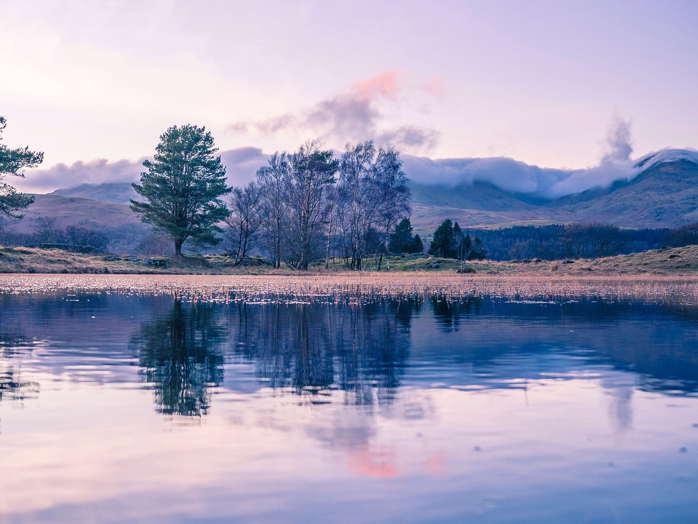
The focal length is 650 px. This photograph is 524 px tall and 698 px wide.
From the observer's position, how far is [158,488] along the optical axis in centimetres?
489

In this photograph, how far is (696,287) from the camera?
1764 inches

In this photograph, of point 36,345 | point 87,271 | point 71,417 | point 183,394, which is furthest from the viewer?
point 87,271

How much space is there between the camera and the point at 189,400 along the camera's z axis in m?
8.00

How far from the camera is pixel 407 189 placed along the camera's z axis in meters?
77.4

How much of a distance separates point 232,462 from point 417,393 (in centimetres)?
361

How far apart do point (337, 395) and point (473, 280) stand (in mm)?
51975

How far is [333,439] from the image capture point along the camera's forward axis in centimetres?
632

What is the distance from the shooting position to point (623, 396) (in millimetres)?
8776

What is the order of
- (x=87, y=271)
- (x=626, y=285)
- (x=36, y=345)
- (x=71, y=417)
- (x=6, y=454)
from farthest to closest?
1. (x=87, y=271)
2. (x=626, y=285)
3. (x=36, y=345)
4. (x=71, y=417)
5. (x=6, y=454)

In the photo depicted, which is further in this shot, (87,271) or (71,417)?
(87,271)

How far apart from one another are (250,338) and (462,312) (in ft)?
32.9

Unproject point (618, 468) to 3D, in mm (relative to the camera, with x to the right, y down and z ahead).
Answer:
(2290, 1762, 5694)

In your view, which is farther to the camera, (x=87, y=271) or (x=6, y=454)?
(x=87, y=271)

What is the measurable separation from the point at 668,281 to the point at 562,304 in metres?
37.0

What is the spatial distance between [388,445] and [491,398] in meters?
2.68

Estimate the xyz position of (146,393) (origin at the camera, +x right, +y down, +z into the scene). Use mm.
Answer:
(-2632, 1713, 8300)

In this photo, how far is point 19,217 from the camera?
73.6 m

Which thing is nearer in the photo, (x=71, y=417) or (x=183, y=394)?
(x=71, y=417)

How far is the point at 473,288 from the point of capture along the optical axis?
42.0 meters

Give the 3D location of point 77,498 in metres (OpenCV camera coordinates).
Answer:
(-2.00, 1.74, 4.68)

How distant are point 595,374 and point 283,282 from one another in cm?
4085

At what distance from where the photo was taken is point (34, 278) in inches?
1928
